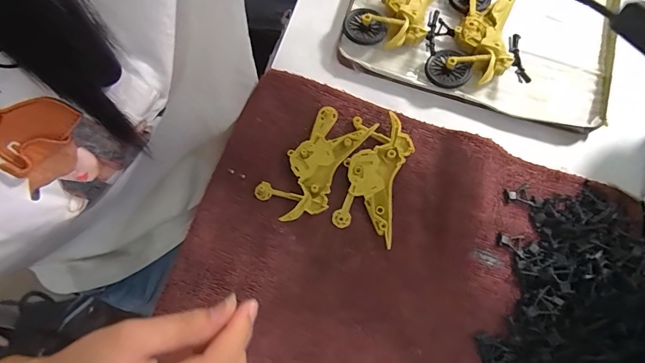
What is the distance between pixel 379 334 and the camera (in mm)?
281

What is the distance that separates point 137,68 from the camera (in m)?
0.22

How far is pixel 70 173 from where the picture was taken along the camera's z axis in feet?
0.73

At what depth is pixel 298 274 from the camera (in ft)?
0.96

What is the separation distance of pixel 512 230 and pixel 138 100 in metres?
0.28

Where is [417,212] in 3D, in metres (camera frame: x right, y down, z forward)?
(0.074, 0.024, 0.300)

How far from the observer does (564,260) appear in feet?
0.94

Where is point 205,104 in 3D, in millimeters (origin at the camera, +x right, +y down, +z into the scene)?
(-93, -62, 304)

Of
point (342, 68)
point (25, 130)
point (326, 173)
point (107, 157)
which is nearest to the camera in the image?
point (25, 130)

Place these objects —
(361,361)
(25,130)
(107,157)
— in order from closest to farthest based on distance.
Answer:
1. (25,130)
2. (107,157)
3. (361,361)

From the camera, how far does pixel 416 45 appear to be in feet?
1.09

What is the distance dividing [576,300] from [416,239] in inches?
4.72

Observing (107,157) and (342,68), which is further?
(342,68)

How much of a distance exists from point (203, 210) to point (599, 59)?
1.219 feet

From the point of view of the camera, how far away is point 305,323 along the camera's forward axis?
0.931 ft

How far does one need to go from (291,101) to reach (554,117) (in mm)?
228

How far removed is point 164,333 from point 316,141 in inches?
6.97

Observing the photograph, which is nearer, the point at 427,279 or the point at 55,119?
the point at 55,119

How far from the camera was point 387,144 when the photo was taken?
12.24 inches

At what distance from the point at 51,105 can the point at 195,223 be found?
12.8 cm

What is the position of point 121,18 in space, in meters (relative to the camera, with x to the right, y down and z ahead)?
(-0.101, -0.082, 0.193)

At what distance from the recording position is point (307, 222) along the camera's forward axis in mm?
303

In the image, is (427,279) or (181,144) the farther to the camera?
(181,144)
